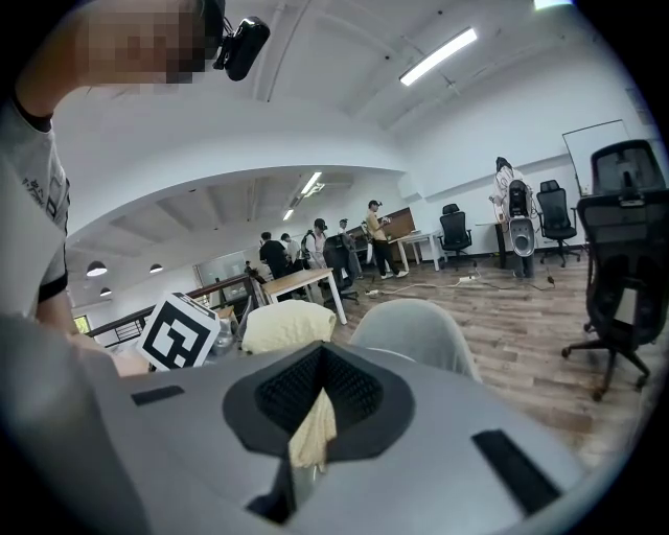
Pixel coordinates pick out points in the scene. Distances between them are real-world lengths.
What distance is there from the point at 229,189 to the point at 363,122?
352.3 cm

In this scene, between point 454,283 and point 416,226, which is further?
point 416,226

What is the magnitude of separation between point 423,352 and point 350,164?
2.395 m

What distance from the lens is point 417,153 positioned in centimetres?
250.7

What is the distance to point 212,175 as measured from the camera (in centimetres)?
121.4

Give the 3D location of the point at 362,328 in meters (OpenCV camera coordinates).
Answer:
(0.091, 0.175, 0.425)

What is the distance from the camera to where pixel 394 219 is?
3.698m

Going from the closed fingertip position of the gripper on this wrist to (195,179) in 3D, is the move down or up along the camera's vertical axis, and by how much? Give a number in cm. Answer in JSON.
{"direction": "up", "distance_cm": 90.6}

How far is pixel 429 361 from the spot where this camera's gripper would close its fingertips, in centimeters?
36.7

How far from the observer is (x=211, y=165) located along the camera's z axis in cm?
120.3

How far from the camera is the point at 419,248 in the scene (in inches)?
130.13

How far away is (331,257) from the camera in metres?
2.277

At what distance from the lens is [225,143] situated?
1255 mm

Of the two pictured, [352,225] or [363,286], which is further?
[352,225]

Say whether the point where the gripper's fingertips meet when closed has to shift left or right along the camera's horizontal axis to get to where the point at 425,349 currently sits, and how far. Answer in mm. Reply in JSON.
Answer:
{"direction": "right", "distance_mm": 241}

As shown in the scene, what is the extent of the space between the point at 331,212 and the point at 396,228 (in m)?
2.350

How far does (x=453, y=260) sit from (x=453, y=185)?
57.68 inches

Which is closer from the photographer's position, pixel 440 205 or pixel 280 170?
pixel 280 170

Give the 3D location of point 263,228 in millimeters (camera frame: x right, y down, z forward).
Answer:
(-2528, -1483, 5678)

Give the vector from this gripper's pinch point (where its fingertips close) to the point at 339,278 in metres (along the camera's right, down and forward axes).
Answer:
(0.139, 0.115, 2.203)

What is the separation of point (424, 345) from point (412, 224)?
367.3 cm

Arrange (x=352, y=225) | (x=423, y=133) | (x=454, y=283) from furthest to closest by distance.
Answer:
(x=352, y=225) → (x=423, y=133) → (x=454, y=283)

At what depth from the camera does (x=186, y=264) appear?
14.334 ft

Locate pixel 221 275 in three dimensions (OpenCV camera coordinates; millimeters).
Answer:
(-3967, 301, 5079)

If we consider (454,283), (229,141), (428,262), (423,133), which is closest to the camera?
(229,141)

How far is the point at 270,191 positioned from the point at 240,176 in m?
3.258

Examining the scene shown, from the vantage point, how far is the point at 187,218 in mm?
3817
